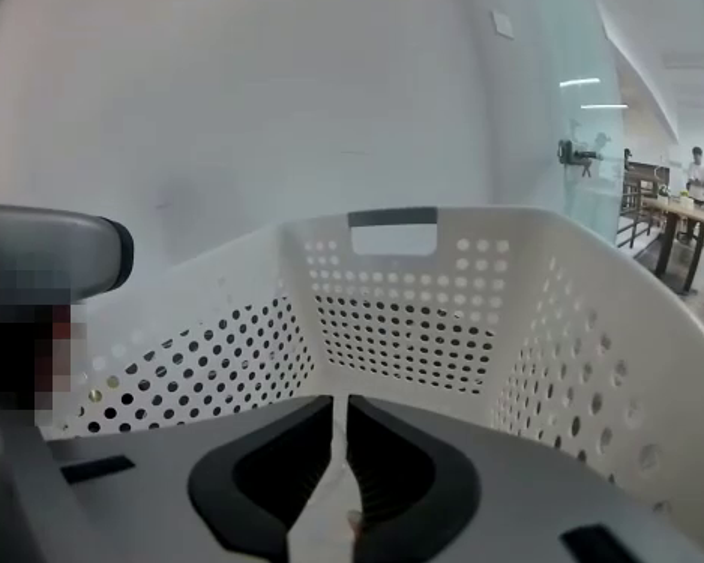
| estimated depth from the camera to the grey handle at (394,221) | 190 millimeters |
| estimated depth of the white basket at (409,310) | 216 millimeters |
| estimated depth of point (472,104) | 498 millimeters |
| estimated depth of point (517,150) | 579 millimeters |
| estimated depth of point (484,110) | 511 millimeters |
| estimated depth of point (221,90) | 355 millimeters |
